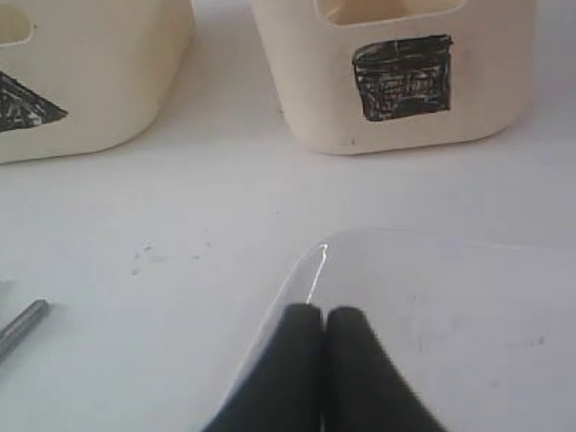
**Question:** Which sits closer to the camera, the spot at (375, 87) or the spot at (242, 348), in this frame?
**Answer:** The spot at (242, 348)

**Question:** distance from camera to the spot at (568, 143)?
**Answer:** 0.428 meters

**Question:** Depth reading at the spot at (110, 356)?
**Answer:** 0.378 meters

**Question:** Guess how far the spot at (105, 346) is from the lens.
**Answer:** 0.384 meters

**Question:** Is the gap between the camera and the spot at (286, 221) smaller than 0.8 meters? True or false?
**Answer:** True

